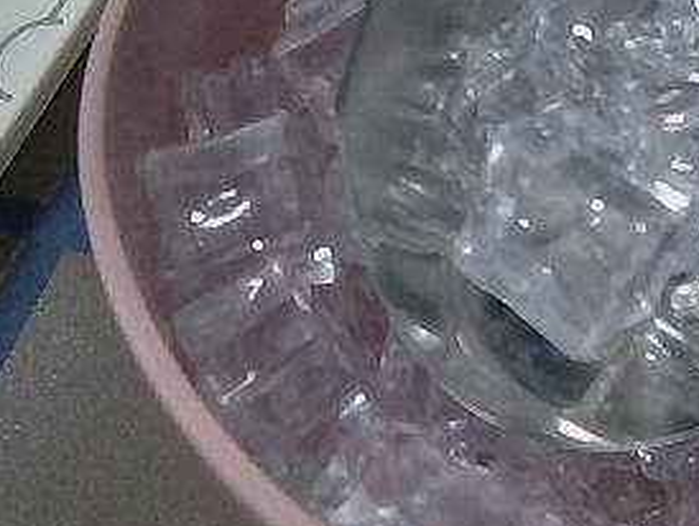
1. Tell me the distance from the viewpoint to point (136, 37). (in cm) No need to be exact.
20 centimeters
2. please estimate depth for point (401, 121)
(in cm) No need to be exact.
20 centimeters
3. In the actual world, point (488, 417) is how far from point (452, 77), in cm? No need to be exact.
6 centimeters
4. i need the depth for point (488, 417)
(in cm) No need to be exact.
18 centimeters
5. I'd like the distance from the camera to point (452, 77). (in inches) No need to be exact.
8 inches
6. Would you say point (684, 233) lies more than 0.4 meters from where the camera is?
no
